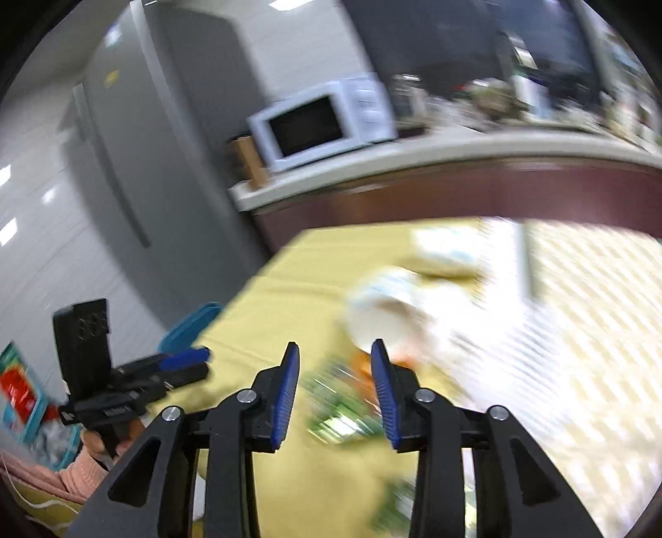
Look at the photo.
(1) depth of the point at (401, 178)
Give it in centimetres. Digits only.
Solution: 58.9
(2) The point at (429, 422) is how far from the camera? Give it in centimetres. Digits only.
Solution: 6.4
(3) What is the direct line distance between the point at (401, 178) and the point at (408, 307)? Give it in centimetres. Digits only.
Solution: 51.3
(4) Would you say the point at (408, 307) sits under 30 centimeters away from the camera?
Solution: yes
